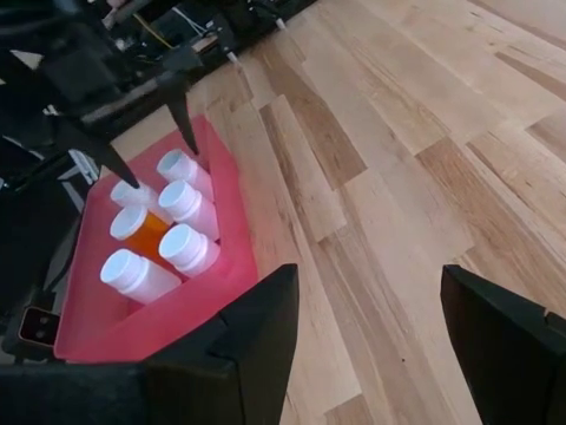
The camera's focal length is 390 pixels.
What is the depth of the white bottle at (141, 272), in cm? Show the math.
Physical span ≈ 3.8 cm
Opposite edges: (129, 296), (149, 260)
Span in the image = √((149 − 129)² + (296 − 260)²) = 41 px
Distance from the camera = focal length × physical span ÷ span in the image = 390 × 3.8 ÷ 41 = 36.1 cm
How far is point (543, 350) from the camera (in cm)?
6.2
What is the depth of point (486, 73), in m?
0.399
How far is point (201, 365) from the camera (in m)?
0.057
